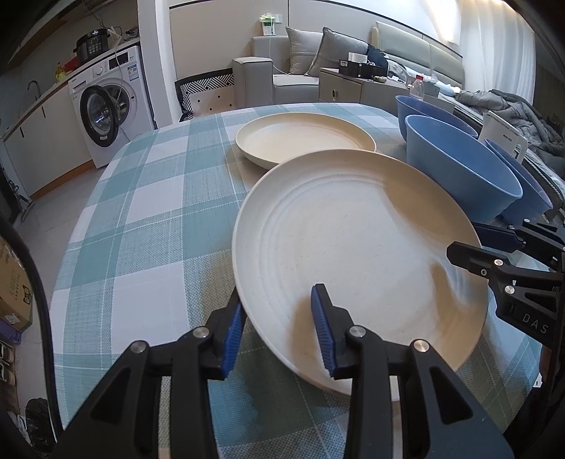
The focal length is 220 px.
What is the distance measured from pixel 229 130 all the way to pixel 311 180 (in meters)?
0.259

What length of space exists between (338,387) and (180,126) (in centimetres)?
50.8

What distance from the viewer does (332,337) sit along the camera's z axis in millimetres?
76

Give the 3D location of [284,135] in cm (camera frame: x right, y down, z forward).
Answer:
(0.5, -15.7, 31.8)

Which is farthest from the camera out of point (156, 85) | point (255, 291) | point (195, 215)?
point (156, 85)

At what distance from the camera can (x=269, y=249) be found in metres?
0.145

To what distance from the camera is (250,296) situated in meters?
0.112

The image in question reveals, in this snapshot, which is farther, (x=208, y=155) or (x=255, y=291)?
(x=208, y=155)

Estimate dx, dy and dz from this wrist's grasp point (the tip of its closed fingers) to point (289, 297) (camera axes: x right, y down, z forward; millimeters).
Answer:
(6, 4, -1)

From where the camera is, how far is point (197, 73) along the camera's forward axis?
1.444m

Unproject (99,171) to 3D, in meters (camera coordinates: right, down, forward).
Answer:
(-1.457, -0.510, 1.227)

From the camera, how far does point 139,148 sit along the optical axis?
345mm

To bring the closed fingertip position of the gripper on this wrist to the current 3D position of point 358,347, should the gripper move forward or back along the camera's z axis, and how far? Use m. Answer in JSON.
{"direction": "back", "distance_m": 0.061}

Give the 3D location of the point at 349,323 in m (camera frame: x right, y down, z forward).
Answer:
(0.030, 0.038, 0.085)

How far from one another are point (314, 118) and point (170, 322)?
1.205 ft

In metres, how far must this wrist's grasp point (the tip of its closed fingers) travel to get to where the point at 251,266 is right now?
0.023

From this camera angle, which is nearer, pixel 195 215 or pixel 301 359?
pixel 301 359

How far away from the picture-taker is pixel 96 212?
0.728ft

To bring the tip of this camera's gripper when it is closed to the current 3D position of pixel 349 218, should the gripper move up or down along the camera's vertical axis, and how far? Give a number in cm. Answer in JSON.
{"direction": "up", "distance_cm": 4.8}

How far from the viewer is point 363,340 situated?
0.070 meters

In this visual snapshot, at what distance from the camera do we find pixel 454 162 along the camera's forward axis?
130mm

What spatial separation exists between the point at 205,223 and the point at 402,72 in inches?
73.62

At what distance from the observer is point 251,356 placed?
0.410 ft

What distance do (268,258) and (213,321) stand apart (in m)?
0.063

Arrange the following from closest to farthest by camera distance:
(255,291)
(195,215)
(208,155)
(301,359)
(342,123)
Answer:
(301,359), (255,291), (195,215), (208,155), (342,123)
